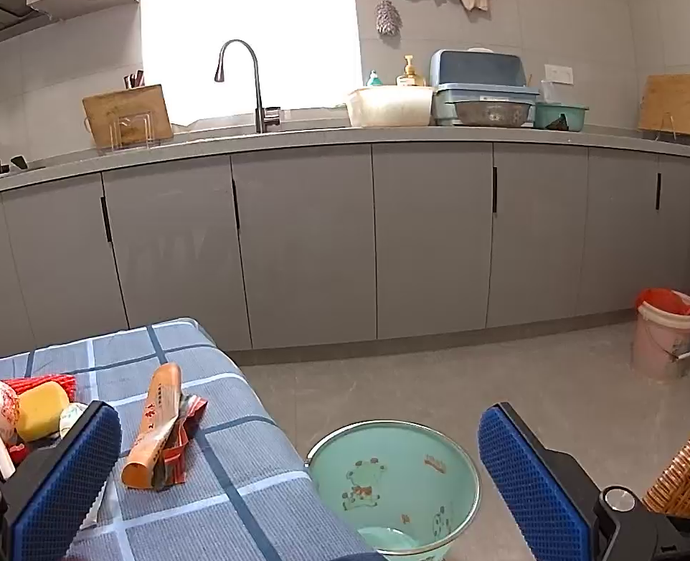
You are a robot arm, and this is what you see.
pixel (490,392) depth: 4.3 feet
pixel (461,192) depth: 4.5 feet
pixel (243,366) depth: 5.0 feet
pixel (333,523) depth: 1.1 feet
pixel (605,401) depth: 3.9 feet
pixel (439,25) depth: 5.6 feet
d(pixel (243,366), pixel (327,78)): 4.0 feet
